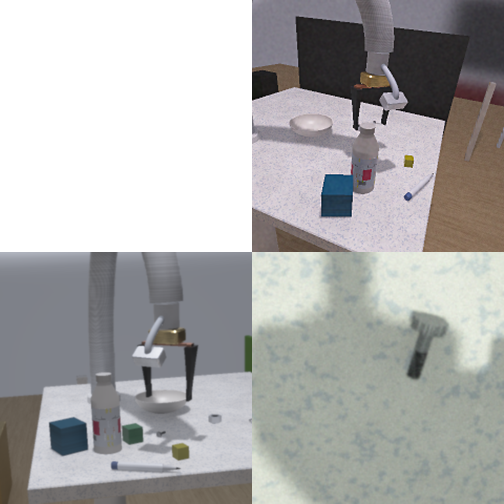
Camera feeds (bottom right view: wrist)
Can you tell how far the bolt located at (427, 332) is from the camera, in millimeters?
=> Around 172 mm.
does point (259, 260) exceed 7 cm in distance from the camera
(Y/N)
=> Y
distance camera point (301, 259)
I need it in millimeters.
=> Its depth is about 172 mm.
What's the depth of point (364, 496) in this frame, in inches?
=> Roughly 8.5 in from the viewpoint.
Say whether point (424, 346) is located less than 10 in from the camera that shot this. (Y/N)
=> Y
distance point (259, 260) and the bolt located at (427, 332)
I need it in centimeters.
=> Straight line: 5.8 cm.
